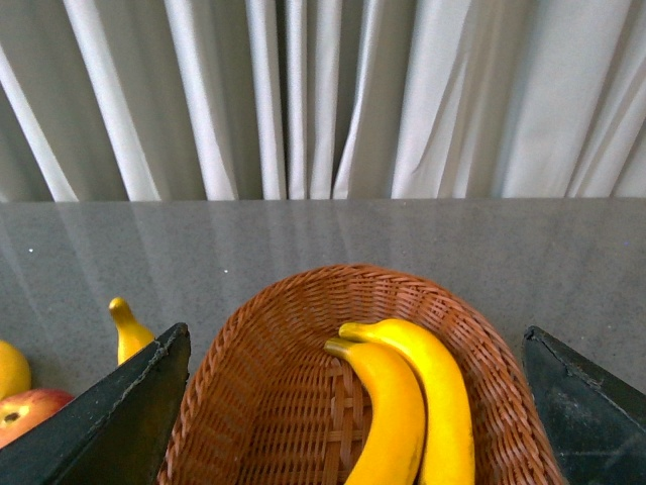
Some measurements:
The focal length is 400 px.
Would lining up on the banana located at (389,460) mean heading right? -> yes
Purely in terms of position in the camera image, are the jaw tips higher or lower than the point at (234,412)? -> higher
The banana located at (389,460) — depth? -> 0.253 metres
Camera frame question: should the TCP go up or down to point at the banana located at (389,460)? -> down
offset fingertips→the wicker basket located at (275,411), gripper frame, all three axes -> left 0.048 metres, down 0.215 metres, forward 0.144 metres
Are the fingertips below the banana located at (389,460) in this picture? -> no
